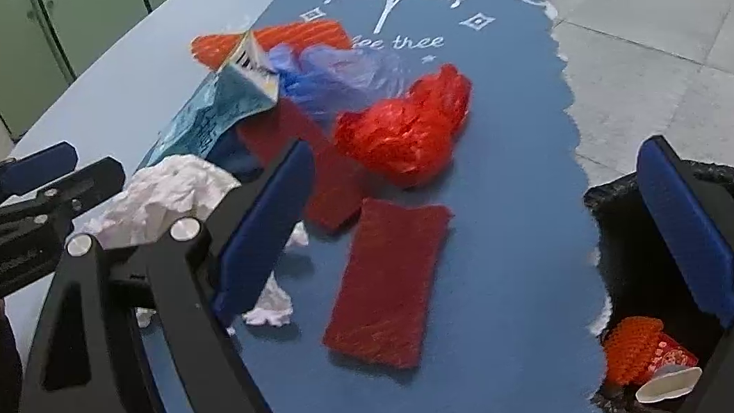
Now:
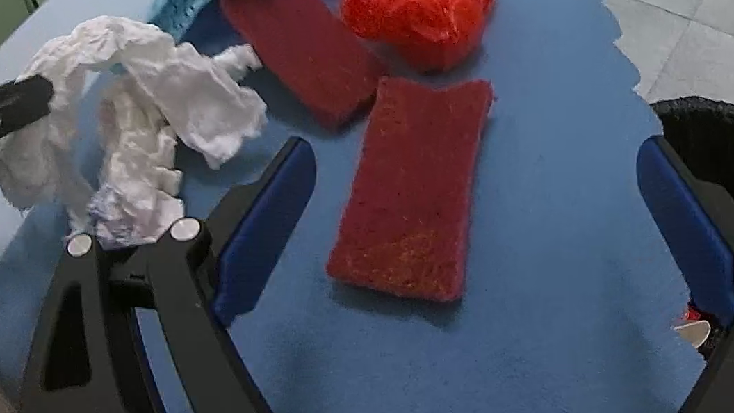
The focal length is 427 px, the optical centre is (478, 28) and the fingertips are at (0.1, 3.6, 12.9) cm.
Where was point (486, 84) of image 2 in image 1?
[445, 208]
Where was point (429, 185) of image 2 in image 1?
[397, 285]
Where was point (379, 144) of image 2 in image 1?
[362, 253]
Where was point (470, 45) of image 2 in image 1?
[438, 166]
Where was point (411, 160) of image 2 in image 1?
[384, 265]
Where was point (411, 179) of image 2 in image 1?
[383, 280]
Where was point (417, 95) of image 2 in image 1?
[392, 213]
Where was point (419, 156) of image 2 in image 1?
[390, 262]
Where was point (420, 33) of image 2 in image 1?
[393, 166]
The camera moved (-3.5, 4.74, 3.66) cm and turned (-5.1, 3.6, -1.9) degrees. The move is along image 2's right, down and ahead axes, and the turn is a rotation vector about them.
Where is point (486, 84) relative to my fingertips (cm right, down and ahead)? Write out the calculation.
In image 1: (445, 208)
Lens distortion: too large to triangulate
Estimated depth: about 16.4 cm
Right of the camera = (x - centre x) * depth / focal length = (486 - 478) * 16.4 / 427 = 0.3 cm
Down from the camera = (y - centre y) * depth / focal length = (84 - 28) * 16.4 / 427 = 2.2 cm
From the fingertips = (right, down, depth) - fingertips = (0.3, 2.2, 16.4) - (0.1, 3.6, 12.9) = (0.2, -1.4, 3.5) cm
Between the fingers? no
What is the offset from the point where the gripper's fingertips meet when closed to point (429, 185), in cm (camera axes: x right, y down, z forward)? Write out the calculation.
In image 1: (397, 285)
Lens distortion: too large to triangulate
Estimated depth: about 13.8 cm
Right of the camera: about -1.6 cm
Down from the camera: about 5.3 cm
From the fingertips = (right, down, depth) - fingertips = (-1.6, 5.3, 13.8) - (0.1, 3.6, 12.9) = (-1.7, 1.7, 0.9) cm
Between the fingers? no
